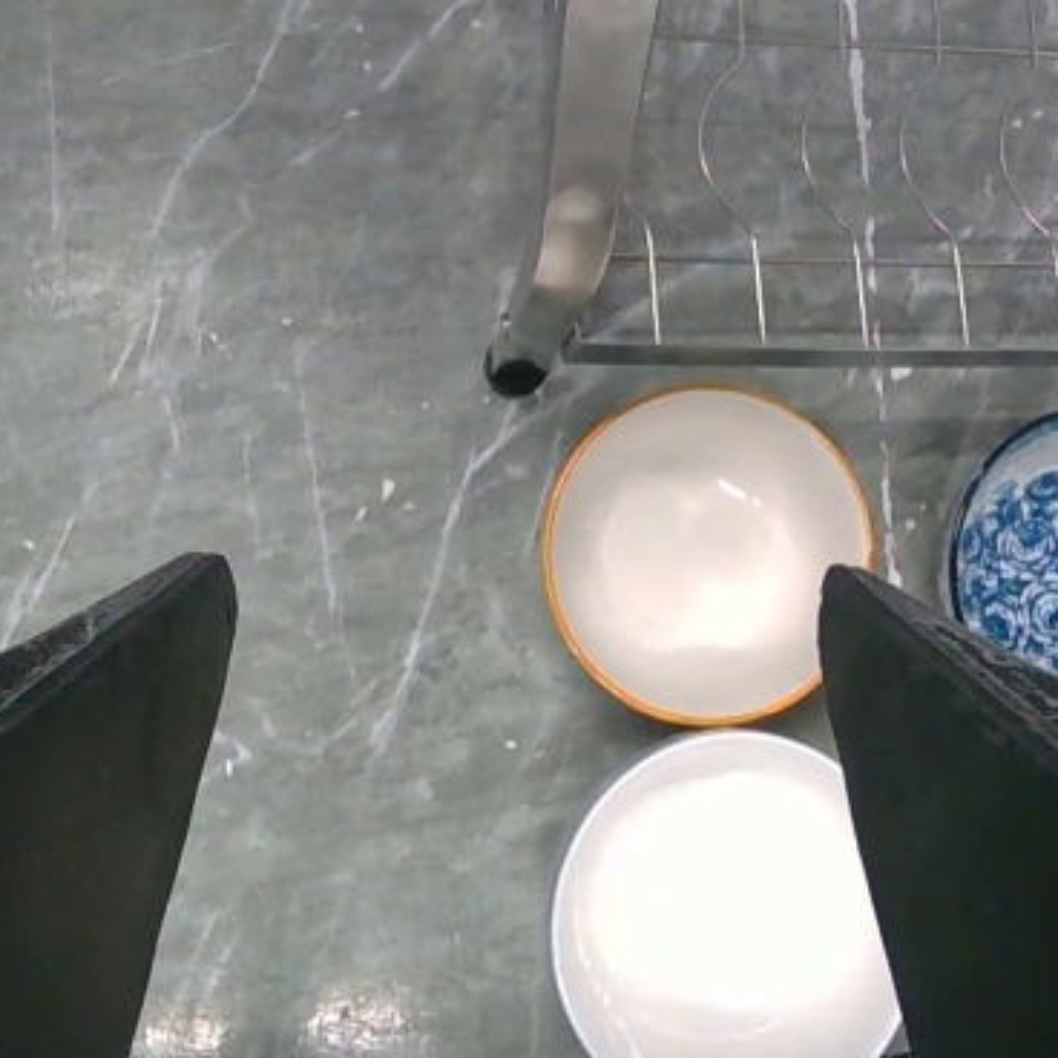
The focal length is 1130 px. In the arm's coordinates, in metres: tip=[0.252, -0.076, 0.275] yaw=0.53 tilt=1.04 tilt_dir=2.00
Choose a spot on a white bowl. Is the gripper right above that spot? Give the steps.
White bowl: pixel (723, 976)
Where the gripper would land: (427, 616)
Offset right in the image ≈ 0.094 m
Offset up in the image ≈ -0.113 m
Image right, in the arm's axes = (cos(yaw), sin(yaw)) = (cos(0.53), sin(0.53)) = (0.863, 0.506)
Image up, in the arm's axes = (-sin(yaw), cos(yaw)) = (-0.506, 0.863)
Move = offset right × image right + offset up × image up = 0.094 × (0.863, 0.506) + (-0.113) × (-0.506, 0.863) = (0.138, -0.050) m
New position = tip + move = (0.252, -0.076) + (0.138, -0.050) = (0.390, -0.126) m
Distance to move = √(0.138² + (-0.050)²) = 0.147 m
Lined up (within 0.02 m)? 0.147 ≥ 0.02, so no
